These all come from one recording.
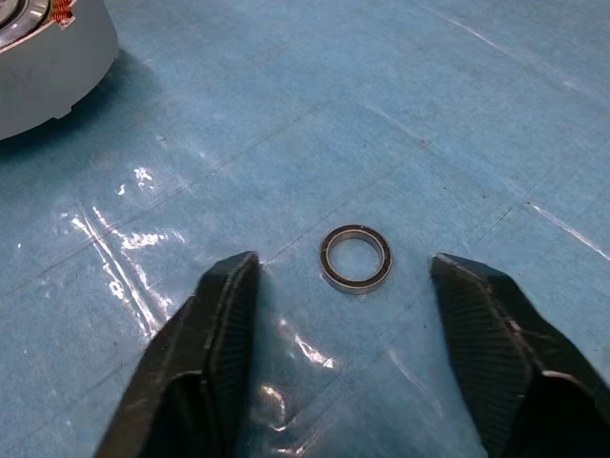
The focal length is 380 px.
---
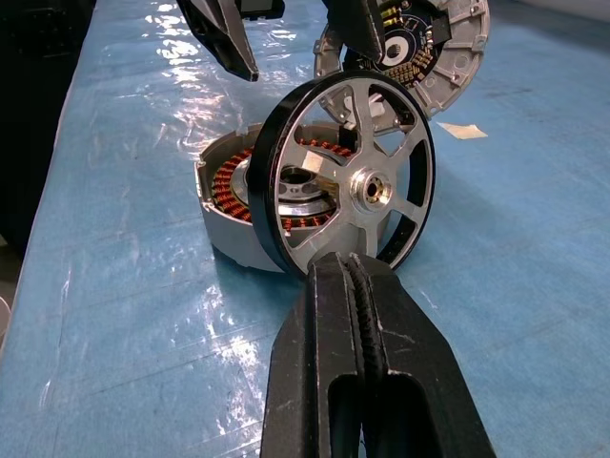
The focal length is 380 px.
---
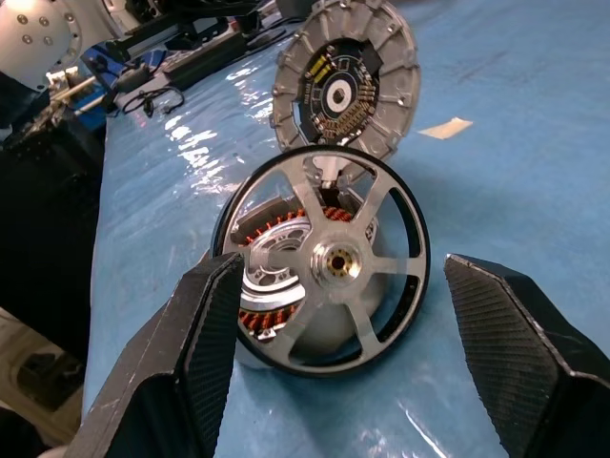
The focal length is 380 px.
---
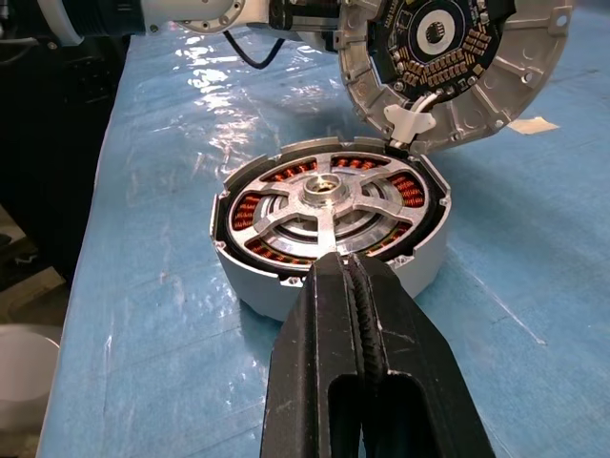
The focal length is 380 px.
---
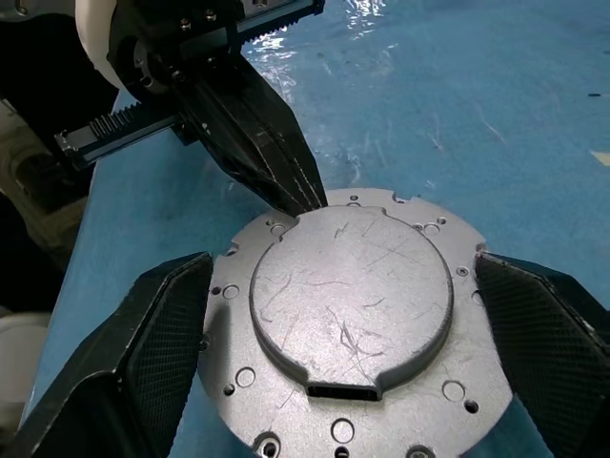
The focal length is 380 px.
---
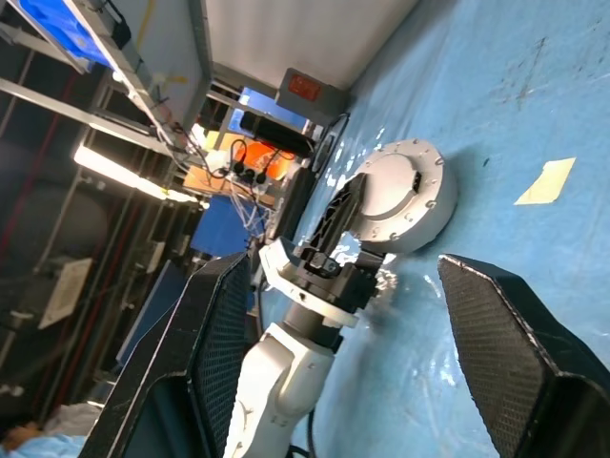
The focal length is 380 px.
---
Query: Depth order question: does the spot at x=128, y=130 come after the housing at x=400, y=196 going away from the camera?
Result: Yes.
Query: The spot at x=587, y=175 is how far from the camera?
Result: Close to 17.8 cm.
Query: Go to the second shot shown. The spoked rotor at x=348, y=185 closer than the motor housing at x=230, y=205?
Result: Yes.
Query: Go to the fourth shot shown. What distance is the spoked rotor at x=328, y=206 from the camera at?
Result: I'd estimate 14.4 cm.
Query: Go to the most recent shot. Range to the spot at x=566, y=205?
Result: Around 18.3 cm.
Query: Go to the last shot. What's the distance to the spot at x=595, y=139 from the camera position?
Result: Close to 18.3 cm.
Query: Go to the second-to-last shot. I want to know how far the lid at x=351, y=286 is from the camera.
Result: 9.4 cm from the camera.
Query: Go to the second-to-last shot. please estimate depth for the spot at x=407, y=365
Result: 8.0 cm.
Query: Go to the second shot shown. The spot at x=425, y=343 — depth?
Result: About 6.5 cm from the camera.
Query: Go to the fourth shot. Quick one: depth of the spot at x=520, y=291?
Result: About 14.2 cm from the camera.
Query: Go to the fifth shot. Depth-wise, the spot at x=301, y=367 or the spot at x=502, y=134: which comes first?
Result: The spot at x=301, y=367 sits closer.
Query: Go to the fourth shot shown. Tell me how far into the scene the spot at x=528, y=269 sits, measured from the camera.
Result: Maybe 15.0 cm.
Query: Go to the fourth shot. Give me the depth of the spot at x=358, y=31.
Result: About 18.2 cm from the camera.
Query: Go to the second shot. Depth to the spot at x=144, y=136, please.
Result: Around 26.7 cm.
